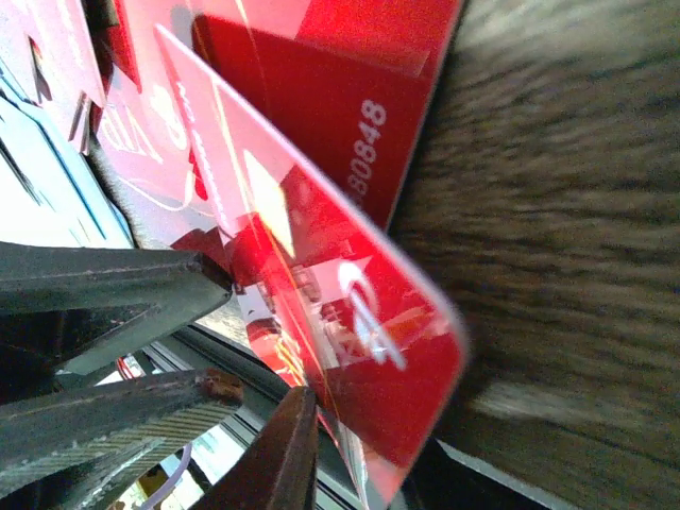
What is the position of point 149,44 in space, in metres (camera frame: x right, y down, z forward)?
(-0.028, -0.031, 0.061)

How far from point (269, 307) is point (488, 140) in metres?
0.058

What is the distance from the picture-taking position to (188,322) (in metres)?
0.101

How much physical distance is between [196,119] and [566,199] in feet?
0.167

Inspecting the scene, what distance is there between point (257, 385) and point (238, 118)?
0.146 meters

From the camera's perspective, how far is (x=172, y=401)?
0.069 m

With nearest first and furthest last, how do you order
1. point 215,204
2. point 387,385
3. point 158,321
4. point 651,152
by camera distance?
point 651,152, point 387,385, point 215,204, point 158,321

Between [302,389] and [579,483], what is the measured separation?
0.047m

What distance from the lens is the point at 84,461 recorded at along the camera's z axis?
0.205 ft

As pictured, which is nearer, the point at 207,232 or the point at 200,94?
the point at 200,94

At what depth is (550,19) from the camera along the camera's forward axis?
0.026 metres

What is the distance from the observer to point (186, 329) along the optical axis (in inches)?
9.77

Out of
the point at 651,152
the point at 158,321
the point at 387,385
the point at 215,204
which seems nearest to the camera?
the point at 651,152

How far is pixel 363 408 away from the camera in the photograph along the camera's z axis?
62 millimetres

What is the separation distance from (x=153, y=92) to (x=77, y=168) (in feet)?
0.314

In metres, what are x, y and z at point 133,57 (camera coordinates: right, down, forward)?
(-0.033, -0.032, 0.067)

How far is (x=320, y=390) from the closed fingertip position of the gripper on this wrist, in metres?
0.019

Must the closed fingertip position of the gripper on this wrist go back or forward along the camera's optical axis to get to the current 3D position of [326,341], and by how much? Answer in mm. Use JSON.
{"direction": "back", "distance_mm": 31}

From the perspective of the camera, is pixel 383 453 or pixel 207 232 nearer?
pixel 383 453

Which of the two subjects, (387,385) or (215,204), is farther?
(215,204)

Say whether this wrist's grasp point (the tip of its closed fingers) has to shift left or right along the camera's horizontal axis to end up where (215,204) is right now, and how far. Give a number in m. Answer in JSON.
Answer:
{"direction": "left", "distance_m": 0.023}

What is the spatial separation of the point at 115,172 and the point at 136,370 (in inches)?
13.47

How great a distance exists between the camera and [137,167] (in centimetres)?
9.9

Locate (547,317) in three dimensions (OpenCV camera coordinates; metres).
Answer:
(0.020, 0.006, 0.039)

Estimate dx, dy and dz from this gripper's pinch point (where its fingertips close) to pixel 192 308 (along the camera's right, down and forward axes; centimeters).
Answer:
(-3.5, -2.2, 0.0)

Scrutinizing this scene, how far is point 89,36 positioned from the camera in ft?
0.218

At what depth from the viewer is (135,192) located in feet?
0.374
